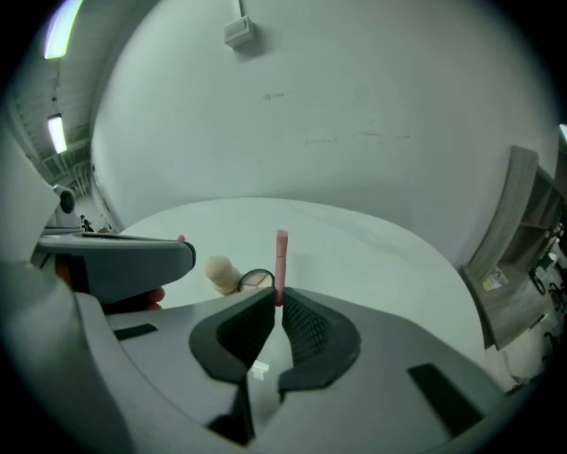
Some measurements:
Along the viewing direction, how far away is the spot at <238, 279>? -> 6.5 inches
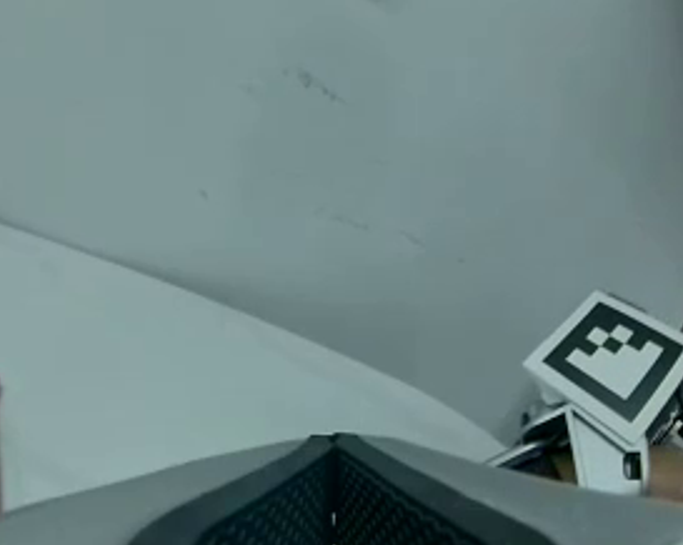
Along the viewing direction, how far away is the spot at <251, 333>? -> 18.2 inches
